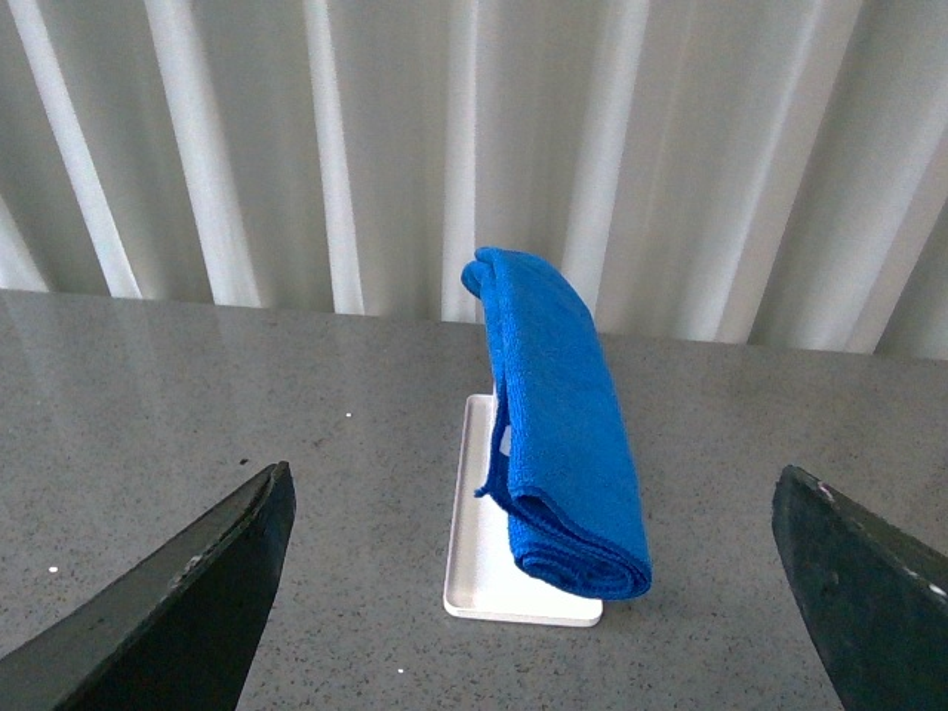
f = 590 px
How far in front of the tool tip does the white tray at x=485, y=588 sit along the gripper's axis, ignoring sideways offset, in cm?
roughly 20.0 centimeters

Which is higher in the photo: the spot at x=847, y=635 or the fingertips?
the fingertips

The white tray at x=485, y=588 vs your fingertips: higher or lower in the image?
lower

